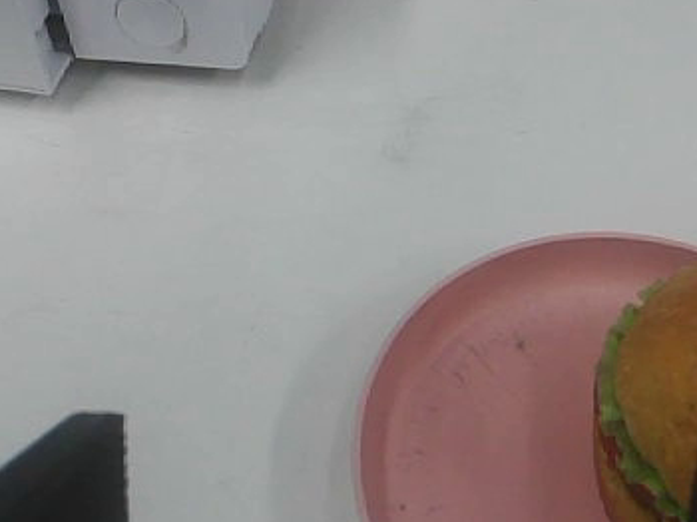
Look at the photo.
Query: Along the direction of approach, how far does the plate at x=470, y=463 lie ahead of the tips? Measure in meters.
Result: 0.231 m
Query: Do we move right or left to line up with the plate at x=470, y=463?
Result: right
